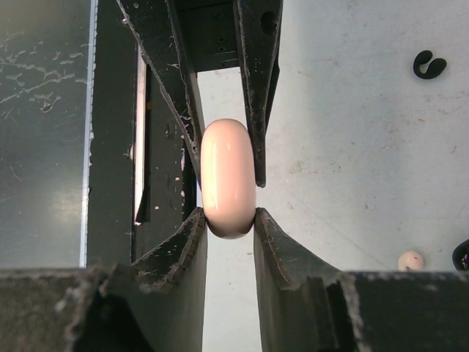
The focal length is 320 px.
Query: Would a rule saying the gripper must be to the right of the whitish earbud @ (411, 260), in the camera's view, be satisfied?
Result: no
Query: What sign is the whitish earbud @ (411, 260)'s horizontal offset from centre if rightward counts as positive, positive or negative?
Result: positive
